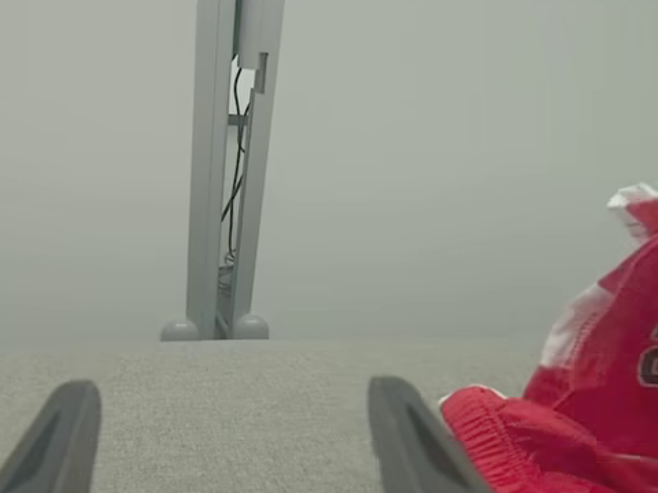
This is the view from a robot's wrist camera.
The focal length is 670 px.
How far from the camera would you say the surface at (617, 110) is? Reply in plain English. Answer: About 73.1 centimetres.
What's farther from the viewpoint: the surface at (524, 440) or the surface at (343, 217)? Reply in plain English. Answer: Probably the surface at (343, 217).
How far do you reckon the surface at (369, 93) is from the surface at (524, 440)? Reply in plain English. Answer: Close to 47.3 centimetres.
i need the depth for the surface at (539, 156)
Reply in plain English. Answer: 73.2 centimetres, roughly.
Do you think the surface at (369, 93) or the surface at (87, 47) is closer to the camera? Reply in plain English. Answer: The closer one is the surface at (87, 47).
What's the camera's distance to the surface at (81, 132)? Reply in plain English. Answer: The depth is 60.1 centimetres.
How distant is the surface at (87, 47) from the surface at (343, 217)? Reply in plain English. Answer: Straight line: 29.0 centimetres.
